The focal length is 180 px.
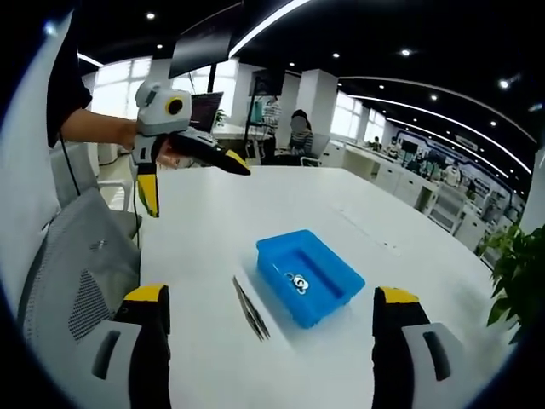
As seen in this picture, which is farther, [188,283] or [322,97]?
[322,97]

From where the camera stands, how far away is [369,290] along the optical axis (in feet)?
0.966

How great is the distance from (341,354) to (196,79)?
472.4cm

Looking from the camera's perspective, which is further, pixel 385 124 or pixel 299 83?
pixel 385 124

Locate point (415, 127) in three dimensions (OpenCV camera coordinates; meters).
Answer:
(5.227, -2.964, 4.541)

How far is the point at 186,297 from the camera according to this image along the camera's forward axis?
9.05 inches

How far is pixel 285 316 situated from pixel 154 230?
1.080 feet

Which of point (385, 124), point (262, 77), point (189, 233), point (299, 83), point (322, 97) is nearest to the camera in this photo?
point (189, 233)

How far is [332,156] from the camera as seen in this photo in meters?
3.279

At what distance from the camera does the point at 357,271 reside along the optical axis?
34.4 cm

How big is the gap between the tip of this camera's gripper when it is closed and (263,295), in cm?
16.4

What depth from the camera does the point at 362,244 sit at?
1.430ft

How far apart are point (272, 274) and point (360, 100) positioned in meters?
6.694

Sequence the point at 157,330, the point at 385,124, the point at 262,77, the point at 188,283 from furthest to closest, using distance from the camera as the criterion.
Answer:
the point at 385,124, the point at 262,77, the point at 188,283, the point at 157,330

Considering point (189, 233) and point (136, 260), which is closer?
point (136, 260)

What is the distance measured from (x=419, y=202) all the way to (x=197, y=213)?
9.124 ft

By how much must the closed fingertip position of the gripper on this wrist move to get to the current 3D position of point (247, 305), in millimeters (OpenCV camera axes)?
(-44, 87, 119)

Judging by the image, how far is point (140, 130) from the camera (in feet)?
0.582

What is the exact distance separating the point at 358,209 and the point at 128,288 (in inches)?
28.75

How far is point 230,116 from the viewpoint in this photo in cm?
393.4

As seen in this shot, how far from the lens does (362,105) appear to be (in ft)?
16.405

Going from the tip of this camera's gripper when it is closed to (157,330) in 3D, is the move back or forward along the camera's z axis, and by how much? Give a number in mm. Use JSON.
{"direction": "back", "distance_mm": 71}

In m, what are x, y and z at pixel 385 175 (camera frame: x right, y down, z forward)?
(1.700, -0.503, 2.323)

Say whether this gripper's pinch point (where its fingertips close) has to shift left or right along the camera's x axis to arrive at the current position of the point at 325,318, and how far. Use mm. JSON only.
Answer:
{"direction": "right", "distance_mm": 79}

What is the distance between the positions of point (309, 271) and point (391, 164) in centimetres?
287.2

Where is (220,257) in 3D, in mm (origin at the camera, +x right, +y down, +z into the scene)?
(-102, 94, 324)

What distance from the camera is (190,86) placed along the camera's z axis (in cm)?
313.2
